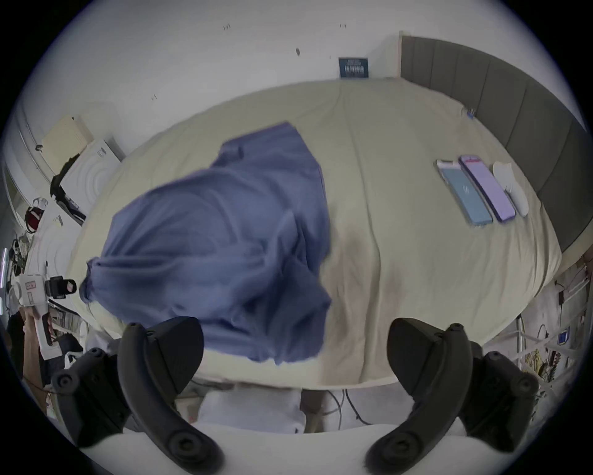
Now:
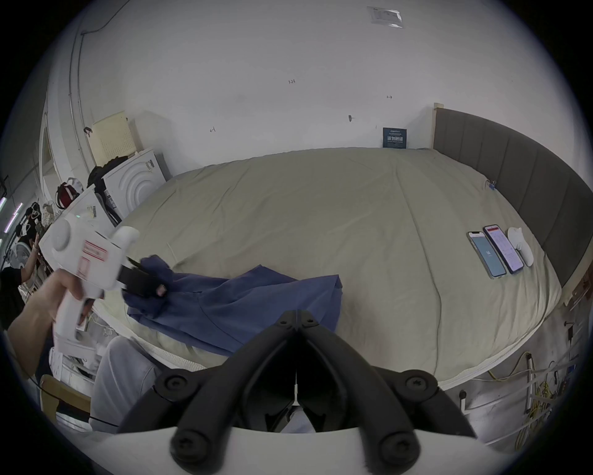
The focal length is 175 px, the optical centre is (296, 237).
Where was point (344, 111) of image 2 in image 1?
[289, 45]
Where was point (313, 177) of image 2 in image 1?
[243, 118]
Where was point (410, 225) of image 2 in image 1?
[347, 153]
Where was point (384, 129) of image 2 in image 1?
[341, 59]
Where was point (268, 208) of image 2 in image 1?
[188, 164]
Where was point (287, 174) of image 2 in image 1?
[218, 122]
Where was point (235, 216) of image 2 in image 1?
[160, 181]
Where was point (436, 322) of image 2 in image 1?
[370, 293]
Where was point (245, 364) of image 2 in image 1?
on the gripper
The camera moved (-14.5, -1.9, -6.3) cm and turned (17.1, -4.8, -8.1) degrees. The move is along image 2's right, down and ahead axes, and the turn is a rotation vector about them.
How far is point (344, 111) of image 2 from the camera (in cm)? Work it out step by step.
Same point in image 1: (289, 45)
Lens distortion: too large to triangulate
Estimated depth ≈ 90.4 cm
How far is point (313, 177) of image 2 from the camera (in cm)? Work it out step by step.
Same point in image 1: (243, 118)
Lens distortion: too large to triangulate
Estimated depth ≈ 63.2 cm
